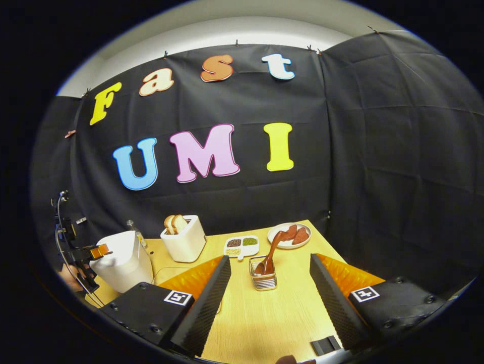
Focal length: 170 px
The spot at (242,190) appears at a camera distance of 92 centimeters.
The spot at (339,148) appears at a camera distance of 85 centimeters.
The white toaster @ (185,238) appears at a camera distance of 59 centimeters.
